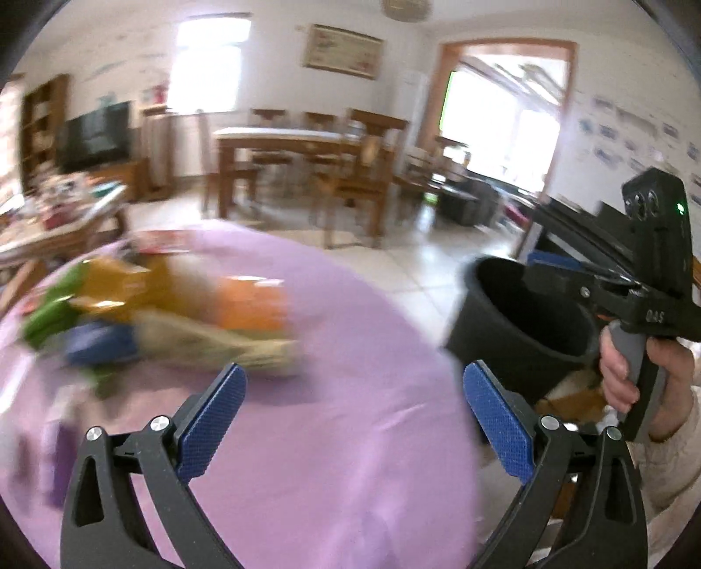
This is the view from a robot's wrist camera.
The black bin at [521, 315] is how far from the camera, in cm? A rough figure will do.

It's 48 centimetres away.

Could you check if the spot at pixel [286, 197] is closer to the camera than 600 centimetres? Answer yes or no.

yes

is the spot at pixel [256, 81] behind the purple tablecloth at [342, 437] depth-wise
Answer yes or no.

yes

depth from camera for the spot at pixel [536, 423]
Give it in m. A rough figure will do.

The camera is 0.06 metres from the spot at pixel [536, 423].

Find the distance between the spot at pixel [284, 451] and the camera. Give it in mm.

The camera is 148 millimetres from the spot at pixel [284, 451].

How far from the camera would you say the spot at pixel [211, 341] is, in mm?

About 173 millimetres from the camera.

